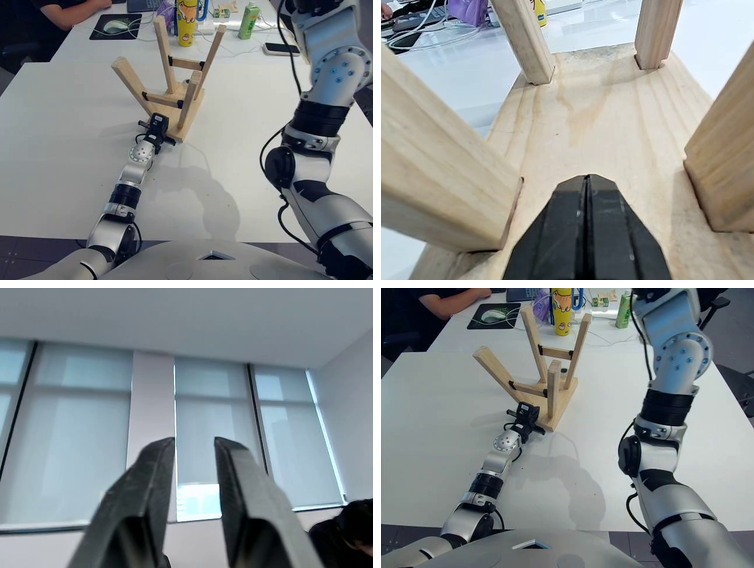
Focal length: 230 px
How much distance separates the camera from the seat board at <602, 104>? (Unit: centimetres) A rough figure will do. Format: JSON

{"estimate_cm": 15}

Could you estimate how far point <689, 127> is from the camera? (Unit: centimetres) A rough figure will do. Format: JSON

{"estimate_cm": 12}

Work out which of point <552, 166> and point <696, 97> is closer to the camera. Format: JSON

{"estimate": "point <552, 166>"}

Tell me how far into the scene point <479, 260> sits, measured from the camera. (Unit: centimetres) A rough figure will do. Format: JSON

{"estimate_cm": 8}

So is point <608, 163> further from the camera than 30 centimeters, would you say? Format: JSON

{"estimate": false}

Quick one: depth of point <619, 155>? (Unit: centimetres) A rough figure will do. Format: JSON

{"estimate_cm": 11}

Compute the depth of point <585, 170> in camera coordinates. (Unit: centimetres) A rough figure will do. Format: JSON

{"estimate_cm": 11}

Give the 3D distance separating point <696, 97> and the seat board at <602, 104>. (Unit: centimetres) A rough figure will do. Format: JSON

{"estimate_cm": 6}

